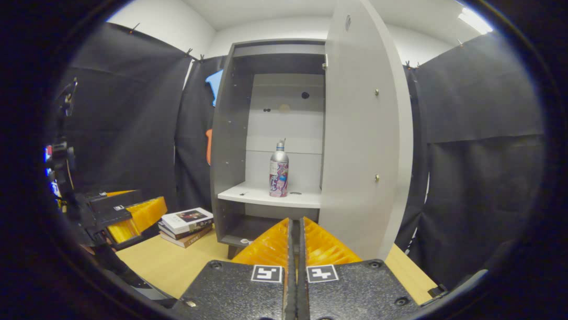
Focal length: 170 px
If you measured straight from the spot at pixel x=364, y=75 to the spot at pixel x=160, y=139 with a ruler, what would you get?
roughly 44.5 inches

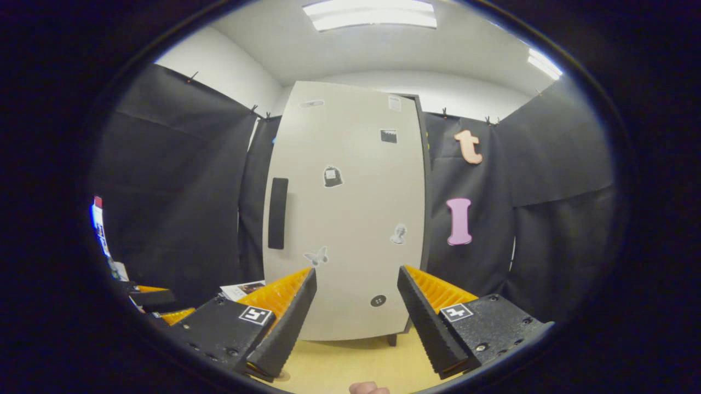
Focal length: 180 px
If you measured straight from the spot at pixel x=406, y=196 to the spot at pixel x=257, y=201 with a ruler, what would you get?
roughly 35.7 inches

